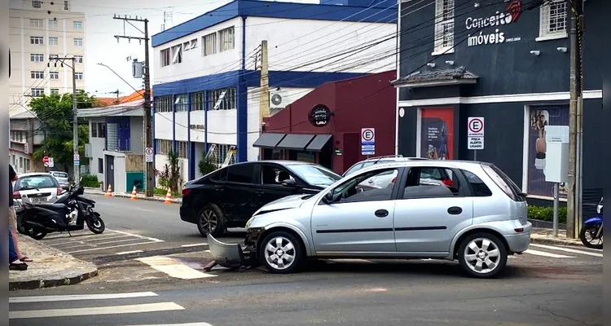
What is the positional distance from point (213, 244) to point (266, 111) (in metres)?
28.7

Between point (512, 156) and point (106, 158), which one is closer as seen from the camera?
point (512, 156)

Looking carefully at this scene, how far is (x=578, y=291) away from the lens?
29.7 feet

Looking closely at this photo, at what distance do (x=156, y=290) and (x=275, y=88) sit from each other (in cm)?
3176

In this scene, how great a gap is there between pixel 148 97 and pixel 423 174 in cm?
3115

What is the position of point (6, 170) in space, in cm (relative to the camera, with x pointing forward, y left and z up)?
(444, 185, -5)

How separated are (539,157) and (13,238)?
14645 millimetres

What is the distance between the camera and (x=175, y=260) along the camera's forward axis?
12.7 m

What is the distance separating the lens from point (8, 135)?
4312 millimetres

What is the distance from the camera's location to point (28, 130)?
207 ft

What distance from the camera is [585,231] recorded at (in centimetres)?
1493

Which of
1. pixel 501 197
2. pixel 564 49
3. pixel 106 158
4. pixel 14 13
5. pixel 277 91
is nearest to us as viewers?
pixel 14 13

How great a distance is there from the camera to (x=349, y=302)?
8508 millimetres

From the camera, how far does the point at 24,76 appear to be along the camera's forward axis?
9.72m

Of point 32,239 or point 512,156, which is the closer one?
point 32,239

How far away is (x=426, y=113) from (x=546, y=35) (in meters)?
5.60

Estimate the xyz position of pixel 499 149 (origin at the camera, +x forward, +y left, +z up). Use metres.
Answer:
(21.59, -5.83, 0.40)

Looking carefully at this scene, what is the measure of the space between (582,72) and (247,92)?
2516 cm

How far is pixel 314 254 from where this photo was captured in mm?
10508

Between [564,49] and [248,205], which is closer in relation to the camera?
[248,205]

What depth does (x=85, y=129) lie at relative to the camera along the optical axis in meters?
72.1

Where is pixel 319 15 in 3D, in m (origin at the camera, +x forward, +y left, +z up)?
(42.62, -0.84, 8.71)

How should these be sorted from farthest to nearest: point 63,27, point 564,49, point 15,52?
point 564,49 → point 63,27 → point 15,52
